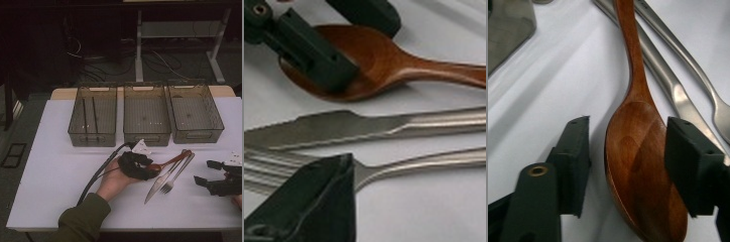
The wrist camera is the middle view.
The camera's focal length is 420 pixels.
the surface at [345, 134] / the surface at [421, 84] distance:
4.6cm.
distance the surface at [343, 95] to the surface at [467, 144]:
6.9cm.
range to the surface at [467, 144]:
17.7cm.
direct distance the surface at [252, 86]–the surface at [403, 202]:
12.4cm.
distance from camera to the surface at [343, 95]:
21.5cm.
